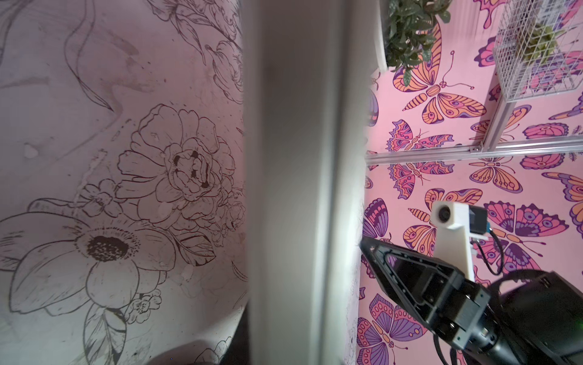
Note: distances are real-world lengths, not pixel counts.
> What distance is there between the point at (441, 181) and the point at (460, 127)?
Roughly 7.0 inches
> what's the real distance the point at (230, 130) to the point at (155, 156)
Roughly 3.4 inches
> How far does the point at (121, 214) sit from the point at (471, 99)?
Roughly 31.5 inches
> What's the range from the camera to the point at (230, 130)?
Roughly 8.9 inches
> distance from camera to the point at (471, 99)?
Roughly 22.3 inches
> Please report the distance between the lens and the point at (155, 156).
Roughly 6.3 inches
> At what distance from the camera does the point at (460, 127) appear?
Roughly 25.7 inches
> What depth would a depth sensor at the camera report for the point at (121, 214)?
Roughly 5.5 inches
